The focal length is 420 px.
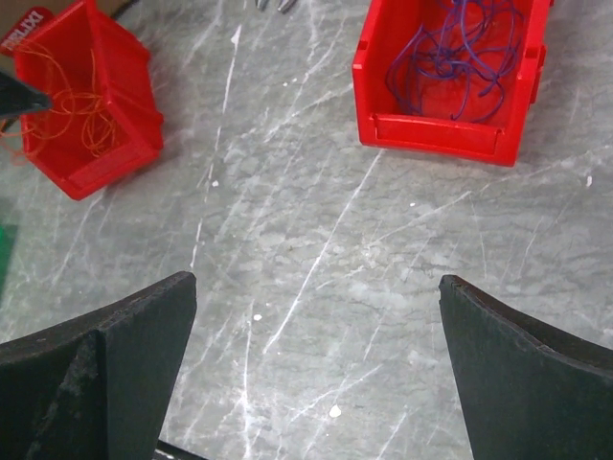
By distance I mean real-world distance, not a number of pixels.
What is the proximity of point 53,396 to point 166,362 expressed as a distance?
0.162 feet

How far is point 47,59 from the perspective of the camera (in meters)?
0.489

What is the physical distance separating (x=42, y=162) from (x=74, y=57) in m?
0.142

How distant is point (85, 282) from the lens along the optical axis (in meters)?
0.483

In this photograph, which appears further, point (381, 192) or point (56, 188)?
point (56, 188)

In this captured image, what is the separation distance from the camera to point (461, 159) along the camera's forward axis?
1.082ft

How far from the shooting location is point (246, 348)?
0.384m

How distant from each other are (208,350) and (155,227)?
0.476 feet

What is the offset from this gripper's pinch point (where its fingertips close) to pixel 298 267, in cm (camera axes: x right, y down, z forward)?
(-1.0, 1.6, 22.6)

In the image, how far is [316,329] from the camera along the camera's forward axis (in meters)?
0.358

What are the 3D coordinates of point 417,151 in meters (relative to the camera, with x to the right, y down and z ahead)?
(0.087, -0.061, 0.321)

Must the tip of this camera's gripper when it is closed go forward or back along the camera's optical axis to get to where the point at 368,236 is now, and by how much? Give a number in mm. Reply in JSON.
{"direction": "forward", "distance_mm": 203}

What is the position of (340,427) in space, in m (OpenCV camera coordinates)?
(0.028, 0.161, 0.336)

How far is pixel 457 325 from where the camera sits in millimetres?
123

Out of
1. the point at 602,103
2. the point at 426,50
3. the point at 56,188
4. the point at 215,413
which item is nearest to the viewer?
the point at 602,103

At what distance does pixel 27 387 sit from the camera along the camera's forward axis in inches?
2.75

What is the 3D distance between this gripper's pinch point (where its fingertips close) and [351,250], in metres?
0.210

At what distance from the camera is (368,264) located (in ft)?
1.144

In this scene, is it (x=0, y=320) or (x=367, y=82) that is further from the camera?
(x=0, y=320)

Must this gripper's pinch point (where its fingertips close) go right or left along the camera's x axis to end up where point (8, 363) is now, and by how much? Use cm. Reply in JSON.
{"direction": "left", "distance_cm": 5.1}

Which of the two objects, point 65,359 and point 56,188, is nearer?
point 65,359

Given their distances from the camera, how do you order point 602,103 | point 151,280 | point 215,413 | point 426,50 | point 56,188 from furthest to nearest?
point 56,188
point 151,280
point 215,413
point 426,50
point 602,103

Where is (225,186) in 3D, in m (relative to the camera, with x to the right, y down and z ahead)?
(-0.081, -0.044, 0.423)

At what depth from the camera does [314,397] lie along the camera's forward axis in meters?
0.350

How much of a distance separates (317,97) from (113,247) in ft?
0.916

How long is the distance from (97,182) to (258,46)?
224 millimetres

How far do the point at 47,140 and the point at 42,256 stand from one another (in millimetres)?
150
